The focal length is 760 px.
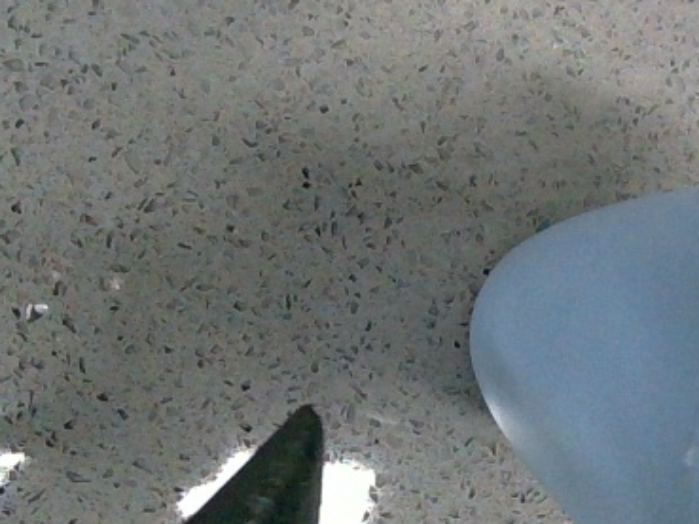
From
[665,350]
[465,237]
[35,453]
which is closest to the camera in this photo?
[665,350]

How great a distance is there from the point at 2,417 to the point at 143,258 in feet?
0.135

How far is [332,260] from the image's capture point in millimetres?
174

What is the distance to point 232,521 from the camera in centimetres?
7.7

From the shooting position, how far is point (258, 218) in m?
0.170

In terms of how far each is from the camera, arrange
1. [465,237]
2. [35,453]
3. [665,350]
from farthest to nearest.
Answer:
[465,237]
[35,453]
[665,350]

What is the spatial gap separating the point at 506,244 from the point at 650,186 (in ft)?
0.153

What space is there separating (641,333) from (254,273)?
0.318ft

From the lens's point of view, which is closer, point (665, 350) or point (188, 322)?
point (665, 350)

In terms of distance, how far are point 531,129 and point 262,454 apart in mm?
127

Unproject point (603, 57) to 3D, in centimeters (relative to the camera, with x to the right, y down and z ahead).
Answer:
(6.7, -5.4, 19.6)

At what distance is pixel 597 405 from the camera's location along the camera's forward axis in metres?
0.097

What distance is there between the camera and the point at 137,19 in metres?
0.165

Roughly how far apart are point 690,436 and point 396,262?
0.106 metres

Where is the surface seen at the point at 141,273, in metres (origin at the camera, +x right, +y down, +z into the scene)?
(-0.043, 0.003, 0.163)

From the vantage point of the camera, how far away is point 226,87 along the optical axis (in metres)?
0.169

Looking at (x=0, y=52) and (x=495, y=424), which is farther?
(x=495, y=424)

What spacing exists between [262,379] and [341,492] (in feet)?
0.106

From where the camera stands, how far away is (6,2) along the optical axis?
6.25 inches

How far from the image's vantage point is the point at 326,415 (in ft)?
0.566

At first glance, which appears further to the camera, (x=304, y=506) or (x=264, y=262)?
(x=264, y=262)

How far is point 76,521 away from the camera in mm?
158

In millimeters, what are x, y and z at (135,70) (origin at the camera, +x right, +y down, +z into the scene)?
(-44, -40, 165)
